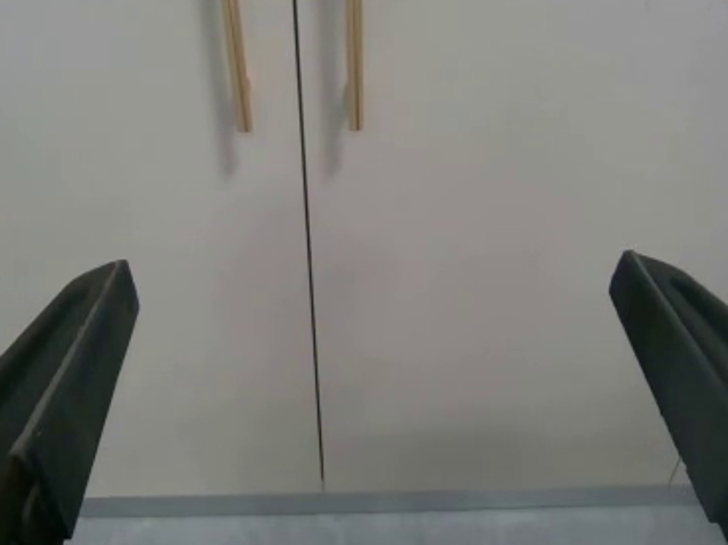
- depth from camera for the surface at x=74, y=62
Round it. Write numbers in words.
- Forty-five centimetres
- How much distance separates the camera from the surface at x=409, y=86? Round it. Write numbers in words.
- Forty-eight centimetres
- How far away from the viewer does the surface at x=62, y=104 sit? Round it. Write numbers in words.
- Forty-seven centimetres
